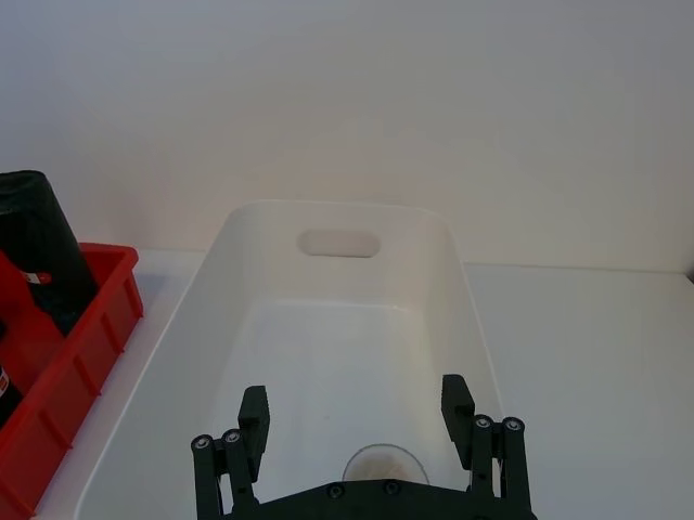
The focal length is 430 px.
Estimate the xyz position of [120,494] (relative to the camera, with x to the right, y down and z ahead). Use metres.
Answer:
(-0.110, 0.115, 0.208)

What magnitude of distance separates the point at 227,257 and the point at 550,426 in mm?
302

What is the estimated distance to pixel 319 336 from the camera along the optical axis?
0.41 m

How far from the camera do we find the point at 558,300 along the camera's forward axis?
0.47m

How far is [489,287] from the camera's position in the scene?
0.48 metres

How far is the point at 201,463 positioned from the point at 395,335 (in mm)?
299

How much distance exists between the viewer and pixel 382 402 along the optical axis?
0.35 metres

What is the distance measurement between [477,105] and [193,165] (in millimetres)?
297

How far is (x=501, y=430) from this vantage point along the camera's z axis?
0.14m

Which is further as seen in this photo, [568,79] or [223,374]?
[568,79]

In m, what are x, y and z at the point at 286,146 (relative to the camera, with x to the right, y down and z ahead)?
(-0.060, -0.117, 0.440)

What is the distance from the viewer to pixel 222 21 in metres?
0.37

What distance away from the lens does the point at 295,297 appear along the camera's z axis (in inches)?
17.50

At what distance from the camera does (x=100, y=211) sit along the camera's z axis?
1.619 ft

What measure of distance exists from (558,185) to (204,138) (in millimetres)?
377

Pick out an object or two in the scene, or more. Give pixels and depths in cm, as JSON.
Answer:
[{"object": "white box", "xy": [336, 212], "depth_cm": 39.5}]

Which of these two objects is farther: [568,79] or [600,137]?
[600,137]

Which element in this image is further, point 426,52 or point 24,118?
point 24,118
